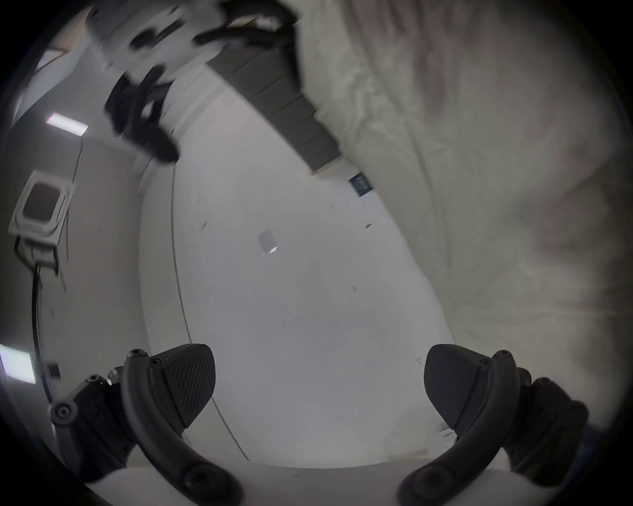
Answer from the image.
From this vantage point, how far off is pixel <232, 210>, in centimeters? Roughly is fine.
approx. 186 centimeters
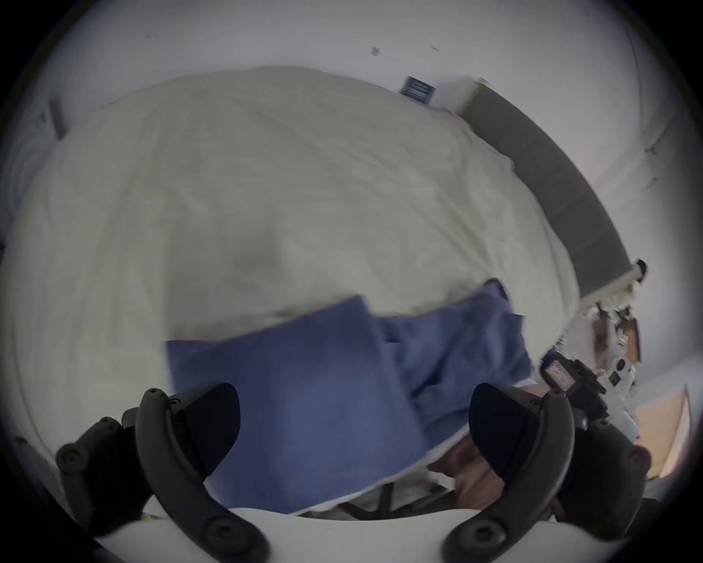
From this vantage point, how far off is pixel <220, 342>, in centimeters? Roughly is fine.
approx. 14 centimeters
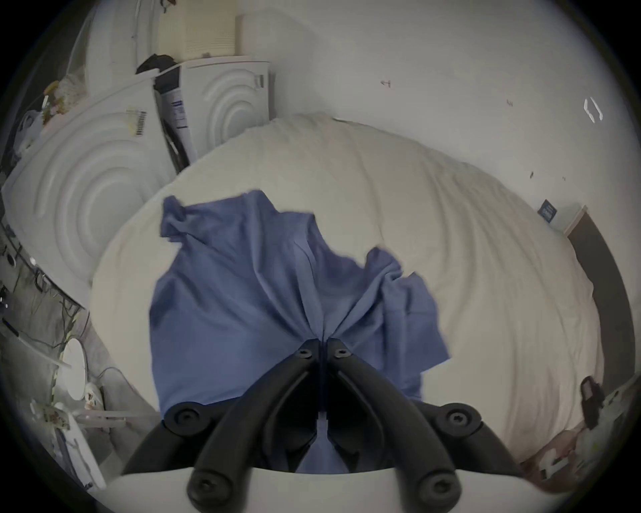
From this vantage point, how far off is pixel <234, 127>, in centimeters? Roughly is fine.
approx. 66 centimeters
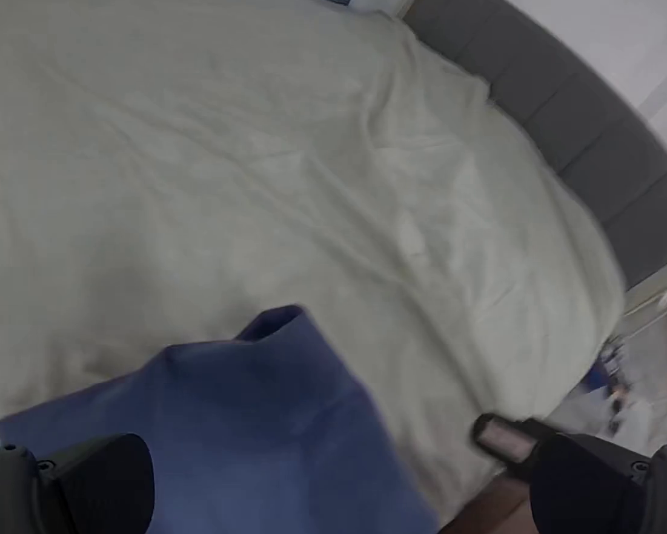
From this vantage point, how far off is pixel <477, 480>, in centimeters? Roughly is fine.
approx. 28 centimeters
